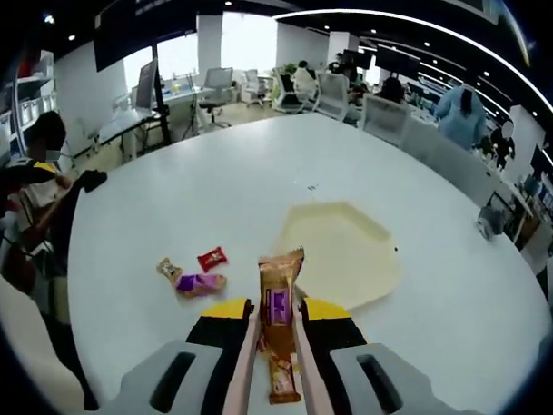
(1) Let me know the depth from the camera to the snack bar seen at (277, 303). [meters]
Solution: The camera is 0.116 m from the snack bar seen at (277, 303).
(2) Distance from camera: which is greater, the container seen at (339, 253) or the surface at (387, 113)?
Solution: That would be the surface at (387, 113).
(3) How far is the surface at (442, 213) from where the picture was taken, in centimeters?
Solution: The camera is 40.5 cm from the surface at (442, 213).
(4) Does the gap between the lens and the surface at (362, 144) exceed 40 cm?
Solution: Yes
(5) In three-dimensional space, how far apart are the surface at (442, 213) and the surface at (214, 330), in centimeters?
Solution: It's about 61.4 cm.
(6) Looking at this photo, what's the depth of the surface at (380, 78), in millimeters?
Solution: 4230 mm from the camera.
